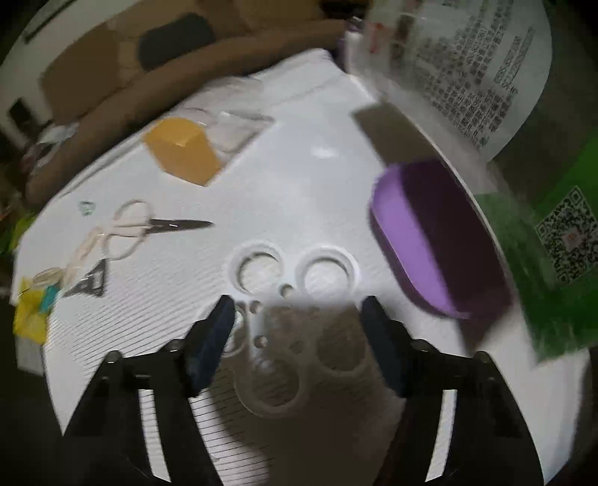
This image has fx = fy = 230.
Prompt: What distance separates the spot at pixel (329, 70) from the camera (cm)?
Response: I'd estimate 27.9 centimetres.

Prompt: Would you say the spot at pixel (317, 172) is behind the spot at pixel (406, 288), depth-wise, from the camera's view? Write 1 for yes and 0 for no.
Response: 1

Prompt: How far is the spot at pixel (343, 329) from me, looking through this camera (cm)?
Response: Approximately 12.5 centimetres.

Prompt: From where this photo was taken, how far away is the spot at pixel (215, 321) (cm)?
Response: Maybe 8.7 centimetres.

